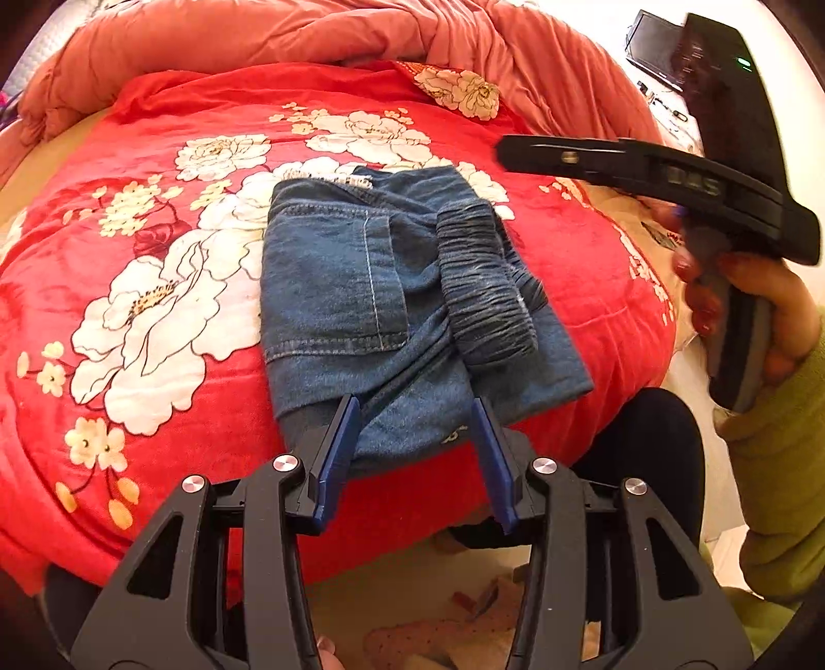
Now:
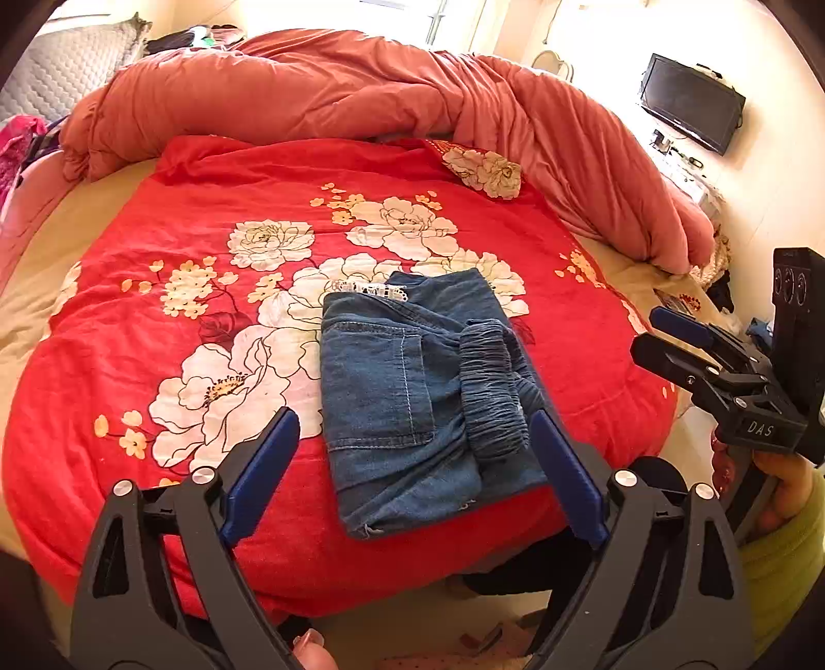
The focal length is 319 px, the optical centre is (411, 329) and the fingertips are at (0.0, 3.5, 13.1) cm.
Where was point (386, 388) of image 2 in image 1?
[342, 274]
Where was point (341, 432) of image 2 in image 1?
[281, 333]
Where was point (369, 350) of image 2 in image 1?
[323, 232]
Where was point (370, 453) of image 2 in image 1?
[320, 362]
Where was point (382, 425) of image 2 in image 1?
[337, 321]
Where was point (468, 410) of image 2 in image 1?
[452, 298]
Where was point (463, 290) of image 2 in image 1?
[439, 184]
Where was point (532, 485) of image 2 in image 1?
[537, 406]
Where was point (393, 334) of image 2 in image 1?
[353, 216]
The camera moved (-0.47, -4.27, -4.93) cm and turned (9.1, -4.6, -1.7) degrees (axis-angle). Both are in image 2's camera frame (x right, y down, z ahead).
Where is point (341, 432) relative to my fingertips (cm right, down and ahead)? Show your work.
In image 1: (281, 333)
Lens distortion: too large to triangulate
Depth ≈ 18.5 cm
Right of the camera ≈ -4.3 cm
Down from the camera ≈ 6.3 cm
Offset = (right, down, depth) - fingertips = (-4.3, 6.3, 18.5) - (0.0, 3.5, 13.1) = (-4.3, 2.8, 5.4) cm
Would the fingertips close on that exact spot? no
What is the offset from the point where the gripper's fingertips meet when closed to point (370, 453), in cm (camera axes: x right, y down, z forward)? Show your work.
In image 1: (320, 362)
Lens distortion: too large to triangulate
Depth ≈ 17.5 cm
Right of the camera ≈ -2.4 cm
Down from the camera ≈ 7.2 cm
Offset = (right, down, depth) - fingertips = (-2.4, 7.2, 17.5) - (0.0, 3.5, 13.1) = (-2.4, 3.7, 4.4) cm
Would the fingertips close on that exact spot? no
